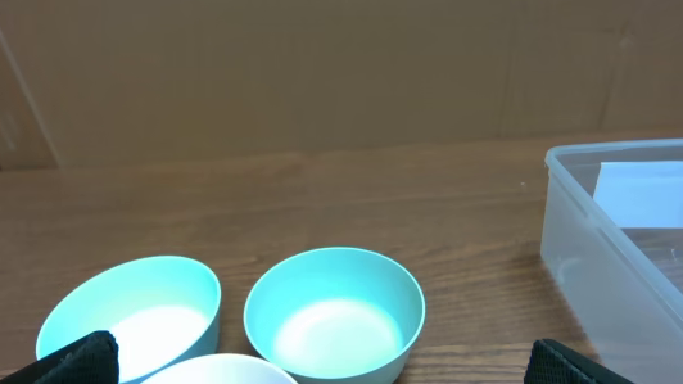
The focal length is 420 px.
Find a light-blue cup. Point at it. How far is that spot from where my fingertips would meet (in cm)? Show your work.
Where the fingertips would meet: pixel (322, 353), depth ≈ 9.5 cm
Light-blue cup: pixel (334, 306), depth ≈ 33.2 cm
Ahead = object depth - fingertip depth = 33.2 - 9.5 = 23.7 cm
Right of the fingertips ≈ 0.7 cm
Down from the fingertips ≈ 4.6 cm
Straight-line distance = √(ahead² + right² + down²) = √(23.7² + 0.7² + 4.6²) = 24.2 cm
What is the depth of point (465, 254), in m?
0.38
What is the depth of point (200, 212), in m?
0.49
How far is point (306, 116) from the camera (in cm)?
58.9
